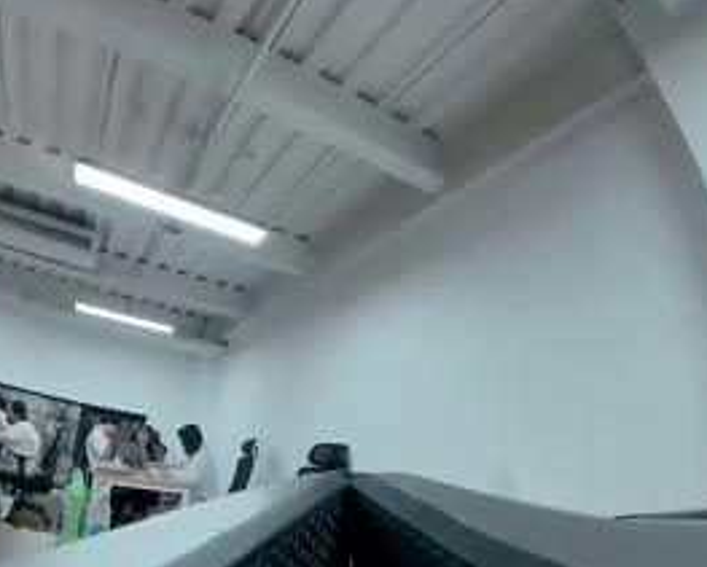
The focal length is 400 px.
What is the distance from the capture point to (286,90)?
1.867m

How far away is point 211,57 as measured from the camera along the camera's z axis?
1.680m

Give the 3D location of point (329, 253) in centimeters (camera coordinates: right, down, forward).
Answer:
(-21.0, -25.6, 347.8)

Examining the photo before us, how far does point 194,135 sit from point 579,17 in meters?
2.374

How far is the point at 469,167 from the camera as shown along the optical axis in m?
2.266

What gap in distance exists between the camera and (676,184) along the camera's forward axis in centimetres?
138.1

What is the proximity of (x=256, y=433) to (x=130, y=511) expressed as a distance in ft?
5.275

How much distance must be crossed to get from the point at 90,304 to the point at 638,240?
209.37 inches

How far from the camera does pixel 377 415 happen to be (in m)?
2.564

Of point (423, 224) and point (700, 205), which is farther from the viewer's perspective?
point (423, 224)

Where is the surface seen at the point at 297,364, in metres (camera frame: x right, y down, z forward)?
(-0.512, 0.736, 3.625)

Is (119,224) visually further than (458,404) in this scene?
Yes

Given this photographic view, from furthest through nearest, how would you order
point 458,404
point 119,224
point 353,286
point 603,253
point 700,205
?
point 119,224
point 353,286
point 458,404
point 603,253
point 700,205

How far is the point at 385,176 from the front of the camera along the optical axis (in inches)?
113.70

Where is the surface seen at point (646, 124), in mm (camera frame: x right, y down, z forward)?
(1326, -705, 1518)

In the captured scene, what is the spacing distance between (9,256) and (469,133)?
507.0 centimetres

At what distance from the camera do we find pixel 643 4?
4.340ft

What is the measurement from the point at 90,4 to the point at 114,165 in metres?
1.597

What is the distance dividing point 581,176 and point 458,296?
3.041ft

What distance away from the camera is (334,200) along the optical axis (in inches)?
126.13

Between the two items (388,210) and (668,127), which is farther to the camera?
(388,210)

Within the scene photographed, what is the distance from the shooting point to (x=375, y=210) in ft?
10.054

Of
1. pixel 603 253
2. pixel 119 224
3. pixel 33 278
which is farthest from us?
pixel 33 278
